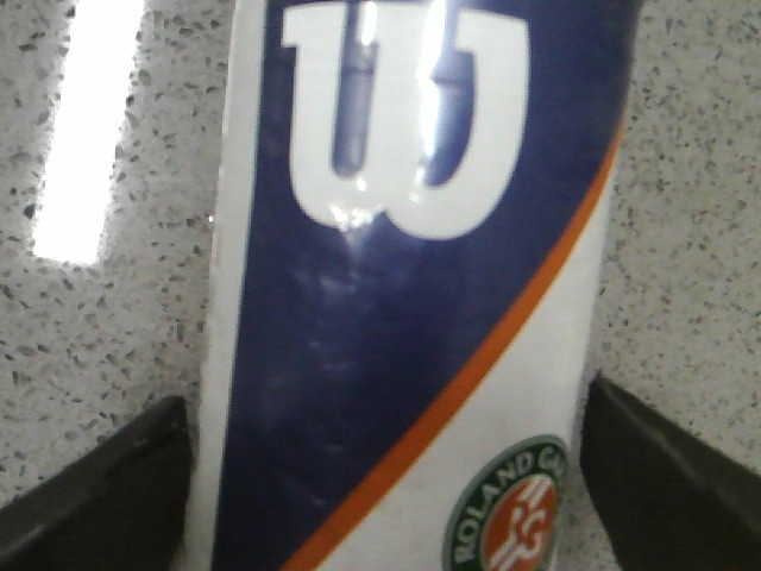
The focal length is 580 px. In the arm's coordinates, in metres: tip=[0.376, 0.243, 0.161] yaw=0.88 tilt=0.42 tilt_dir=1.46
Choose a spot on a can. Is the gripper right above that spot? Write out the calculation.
Can: at (419, 155)
Spot straight below the gripper: (391, 432)
Offset right in the picture ≈ -0.009 m (measured in the arm's xy plane; from this camera angle, the point appears right of the landing spot)
Offset up in the picture ≈ 0.051 m
Picture right, in the arm's axes = (cos(yaw), sin(yaw)) = (cos(0.88), sin(0.88)) = (0.637, 0.771)
Picture up, in the arm's axes = (-sin(yaw), cos(yaw)) = (-0.771, 0.637)
Move = offset right · picture right + offset up · picture up = -0.009 · (0.637, 0.771) + 0.051 · (-0.771, 0.637) = (-0.045, 0.026) m
New position = tip + move = (0.376, 0.243) + (-0.045, 0.026) = (0.331, 0.269) m
Length of the move = √((-0.045)² + 0.026²) = 0.052 m
Lined up (within 0.02 m)? 0.052 ≥ 0.02, so no
